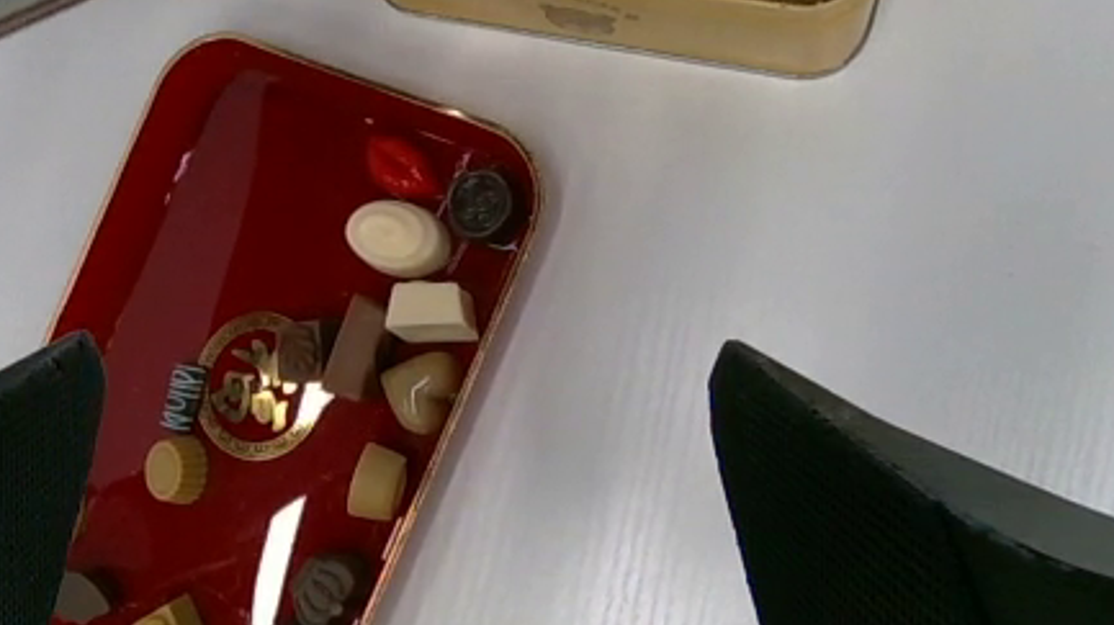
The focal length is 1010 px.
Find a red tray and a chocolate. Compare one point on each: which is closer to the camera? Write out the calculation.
Red tray: at (243, 181), depth ≈ 39.8 cm
Chocolate: at (333, 579), depth ≈ 34.1 cm
Compare the depths: 34.1 < 39.8
Closer: chocolate
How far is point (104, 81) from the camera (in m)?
0.432
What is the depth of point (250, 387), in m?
0.380
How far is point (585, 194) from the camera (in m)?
0.351
